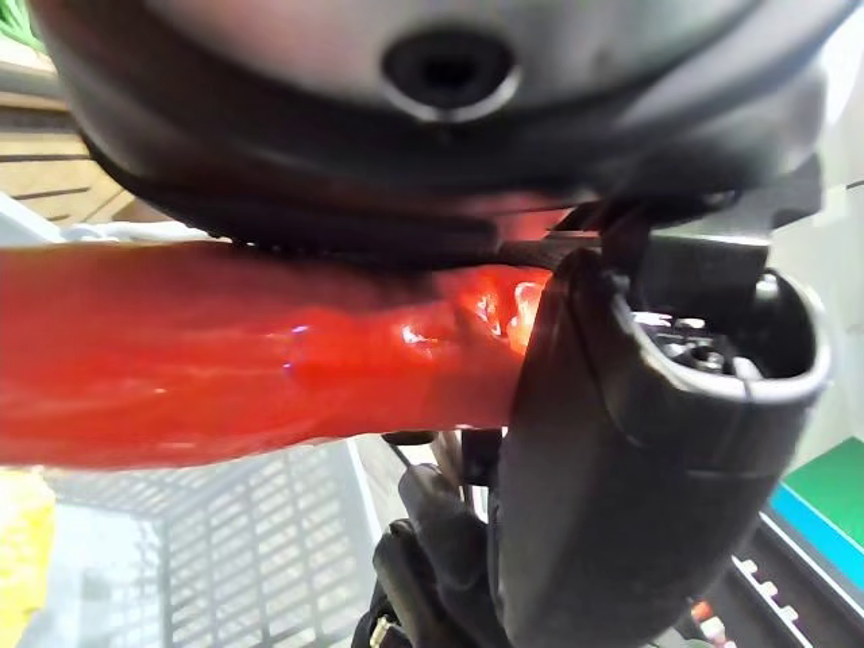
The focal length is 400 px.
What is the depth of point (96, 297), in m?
0.060
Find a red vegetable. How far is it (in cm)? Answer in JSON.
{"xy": [181, 354], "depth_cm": 6.1}
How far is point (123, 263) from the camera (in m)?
0.063
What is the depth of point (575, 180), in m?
0.050
